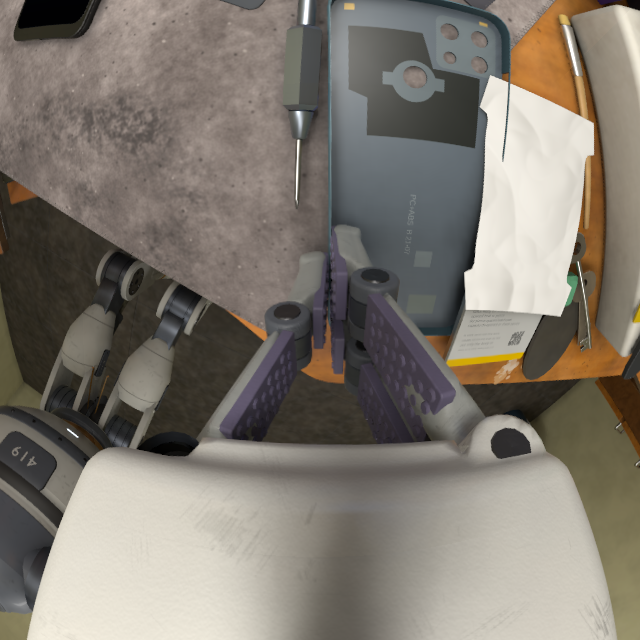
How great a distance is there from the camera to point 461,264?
139 mm

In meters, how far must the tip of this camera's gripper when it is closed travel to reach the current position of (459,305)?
0.076

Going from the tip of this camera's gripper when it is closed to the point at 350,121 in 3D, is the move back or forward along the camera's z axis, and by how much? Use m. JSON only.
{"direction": "back", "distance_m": 0.026}

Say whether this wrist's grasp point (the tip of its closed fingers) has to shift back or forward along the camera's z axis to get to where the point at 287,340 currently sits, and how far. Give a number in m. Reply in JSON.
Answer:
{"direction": "back", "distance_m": 0.044}

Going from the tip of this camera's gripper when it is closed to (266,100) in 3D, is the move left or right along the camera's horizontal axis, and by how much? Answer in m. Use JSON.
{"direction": "left", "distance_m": 0.026}

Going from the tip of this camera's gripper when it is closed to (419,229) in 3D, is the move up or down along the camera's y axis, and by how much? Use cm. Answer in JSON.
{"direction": "up", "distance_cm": 2.7}

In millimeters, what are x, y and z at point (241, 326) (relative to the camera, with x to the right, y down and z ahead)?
(-299, 25, 1125)

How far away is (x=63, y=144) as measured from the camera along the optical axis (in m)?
0.102

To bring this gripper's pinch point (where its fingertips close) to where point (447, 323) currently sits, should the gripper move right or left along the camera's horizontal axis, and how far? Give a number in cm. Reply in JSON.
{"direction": "right", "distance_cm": 6.8}

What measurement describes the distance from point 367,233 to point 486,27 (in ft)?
0.381

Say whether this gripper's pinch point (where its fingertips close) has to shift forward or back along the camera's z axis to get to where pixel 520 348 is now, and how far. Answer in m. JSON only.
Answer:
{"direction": "forward", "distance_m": 0.033}

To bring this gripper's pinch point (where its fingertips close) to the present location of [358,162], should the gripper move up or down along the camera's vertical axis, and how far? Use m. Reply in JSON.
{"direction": "up", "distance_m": 0.051}

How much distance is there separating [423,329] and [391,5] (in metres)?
0.161

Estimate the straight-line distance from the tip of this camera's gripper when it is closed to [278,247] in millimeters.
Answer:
32

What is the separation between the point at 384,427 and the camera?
0.262 ft

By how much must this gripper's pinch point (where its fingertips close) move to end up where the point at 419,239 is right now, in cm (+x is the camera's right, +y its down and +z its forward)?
(4.2, -2.3, 0.3)

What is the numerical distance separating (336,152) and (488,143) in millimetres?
69

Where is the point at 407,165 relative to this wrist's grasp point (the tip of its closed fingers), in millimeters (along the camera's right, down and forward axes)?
(33, -51, -17)

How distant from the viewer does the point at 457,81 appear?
0.290 feet

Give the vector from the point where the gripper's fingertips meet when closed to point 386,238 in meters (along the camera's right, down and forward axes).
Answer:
(0.027, -0.023, 0.004)
